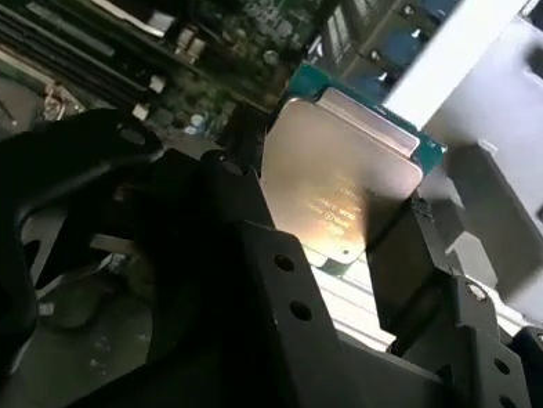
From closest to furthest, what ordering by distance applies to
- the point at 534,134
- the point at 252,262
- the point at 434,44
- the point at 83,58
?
the point at 252,262, the point at 434,44, the point at 83,58, the point at 534,134

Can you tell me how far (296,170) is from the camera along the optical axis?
0.463ft

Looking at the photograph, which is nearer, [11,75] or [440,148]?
[440,148]

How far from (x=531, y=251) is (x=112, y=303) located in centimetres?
28.7

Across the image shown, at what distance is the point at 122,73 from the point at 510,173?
26.4cm

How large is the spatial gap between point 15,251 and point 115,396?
0.023m

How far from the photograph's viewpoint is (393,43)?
0.198 meters

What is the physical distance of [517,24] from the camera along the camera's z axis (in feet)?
1.048

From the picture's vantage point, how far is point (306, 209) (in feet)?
0.483

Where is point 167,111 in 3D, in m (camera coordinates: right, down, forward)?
(-0.062, -0.056, 0.336)

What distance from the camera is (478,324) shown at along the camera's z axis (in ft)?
0.346

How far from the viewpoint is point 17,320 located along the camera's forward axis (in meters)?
0.064

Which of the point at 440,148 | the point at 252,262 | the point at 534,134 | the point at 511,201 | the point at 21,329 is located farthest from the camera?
the point at 534,134

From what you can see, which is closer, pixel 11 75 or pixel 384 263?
pixel 384 263

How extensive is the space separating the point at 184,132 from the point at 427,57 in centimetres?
20.5

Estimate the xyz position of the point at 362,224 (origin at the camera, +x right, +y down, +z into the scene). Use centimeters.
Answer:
(2.5, 0.6, 15.0)

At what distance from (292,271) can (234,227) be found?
0.042 feet

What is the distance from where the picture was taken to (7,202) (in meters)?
0.079

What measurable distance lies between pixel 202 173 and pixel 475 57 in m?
0.101

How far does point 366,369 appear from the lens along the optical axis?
0.083 m

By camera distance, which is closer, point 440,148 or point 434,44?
point 440,148

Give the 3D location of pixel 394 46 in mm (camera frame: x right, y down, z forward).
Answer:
(45, -58, 198)

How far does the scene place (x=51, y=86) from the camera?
334 mm
